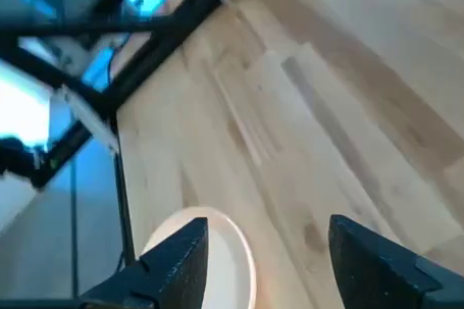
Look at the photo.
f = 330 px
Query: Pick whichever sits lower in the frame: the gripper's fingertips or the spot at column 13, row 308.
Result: In the frame, the spot at column 13, row 308 appears lower than the gripper's fingertips.
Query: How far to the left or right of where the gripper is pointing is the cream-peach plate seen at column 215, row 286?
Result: Probably 0.036 m to the left.
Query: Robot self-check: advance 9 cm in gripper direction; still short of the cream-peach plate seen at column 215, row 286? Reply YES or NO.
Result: YES.
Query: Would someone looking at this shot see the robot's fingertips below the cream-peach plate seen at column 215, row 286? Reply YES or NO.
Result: NO.
